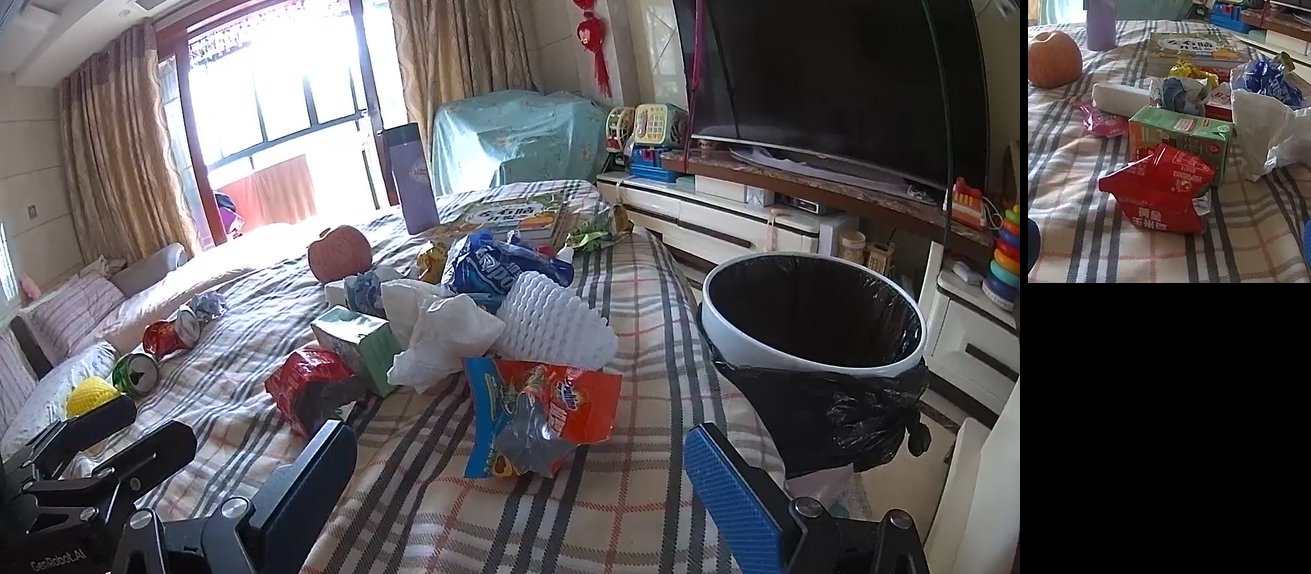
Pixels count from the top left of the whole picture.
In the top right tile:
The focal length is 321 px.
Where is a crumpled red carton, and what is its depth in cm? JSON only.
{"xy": [1160, 195], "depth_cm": 21.1}
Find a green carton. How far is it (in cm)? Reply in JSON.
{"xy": [1180, 135], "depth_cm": 26.0}
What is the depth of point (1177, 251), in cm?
20.9
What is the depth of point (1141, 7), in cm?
181.0
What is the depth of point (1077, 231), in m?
0.216
